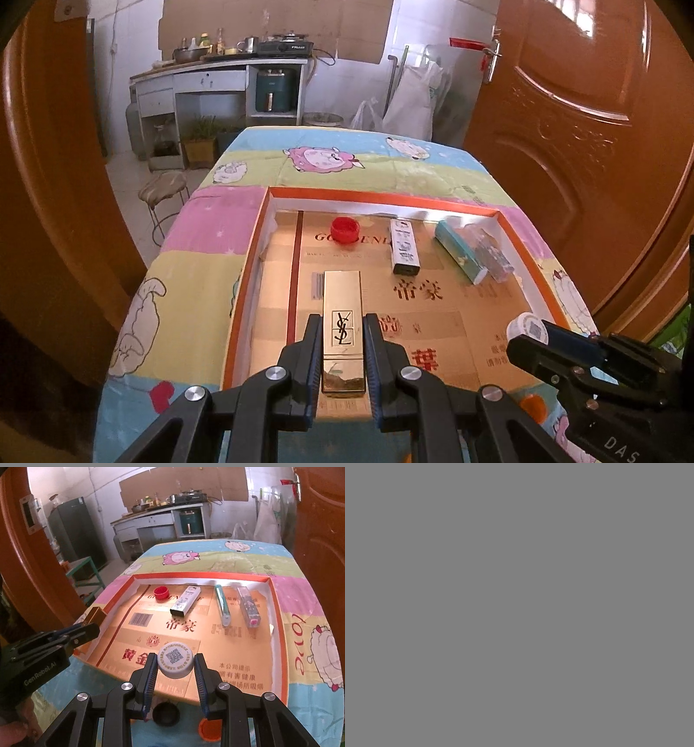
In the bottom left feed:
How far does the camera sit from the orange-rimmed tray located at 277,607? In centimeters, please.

About 19.0 cm from the camera.

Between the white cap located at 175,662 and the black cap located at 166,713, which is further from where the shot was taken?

The black cap, by depth.

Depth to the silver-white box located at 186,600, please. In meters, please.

Roughly 0.260 m.

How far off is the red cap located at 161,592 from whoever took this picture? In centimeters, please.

Roughly 31.1 cm from the viewpoint.

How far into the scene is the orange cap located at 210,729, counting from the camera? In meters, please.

The orange cap located at 210,729 sits about 0.112 m away.

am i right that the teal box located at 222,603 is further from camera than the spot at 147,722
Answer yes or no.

Yes

